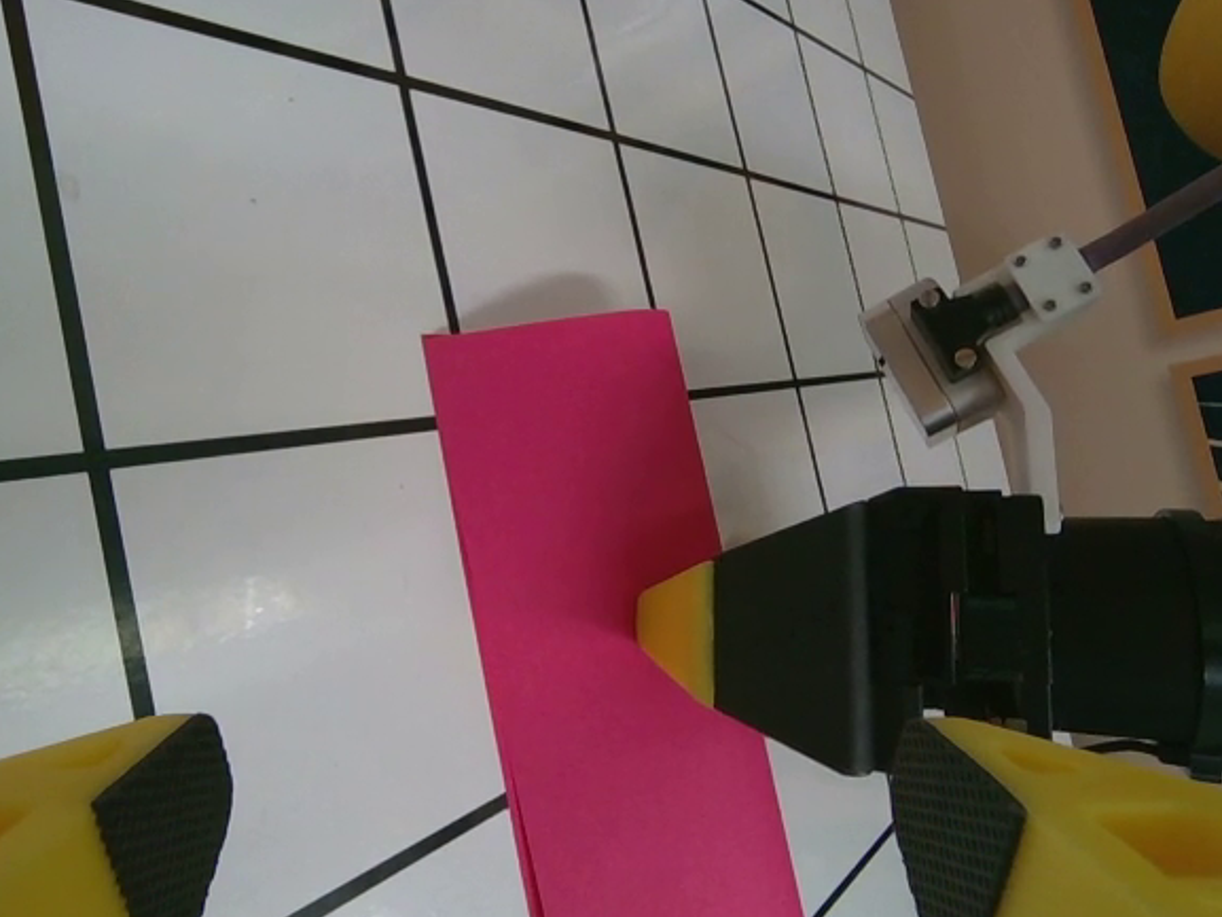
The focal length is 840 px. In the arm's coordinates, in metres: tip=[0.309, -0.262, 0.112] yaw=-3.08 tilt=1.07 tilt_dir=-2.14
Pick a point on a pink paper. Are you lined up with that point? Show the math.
Pink paper: at (649, 826)
Going straight down, the gripper lands at: (170, 742)
Offset right in the picture ≈ 0.149 m
Offset up in the picture ≈ -0.026 m
Picture right, in the arm's axes = (cos(yaw), sin(yaw)) = (cos(-3.08), sin(-3.08)) = (-0.998, -0.062)
Picture up, in the arm's axes = (-sin(yaw), cos(yaw)) = (0.062, -0.998)
Move = offset right × picture right + offset up × picture up = 0.149 × (-0.998, -0.062) + (-0.026) × (0.062, -0.998) = (-0.150, 0.017) m
New position = tip + move = (0.309, -0.262) + (-0.150, 0.017) = (0.159, -0.245) m
Distance to move = √((-0.150)² + 0.017²) = 0.151 m
Lined up (within 0.02 m)? 0.151 ≥ 0.02, so no
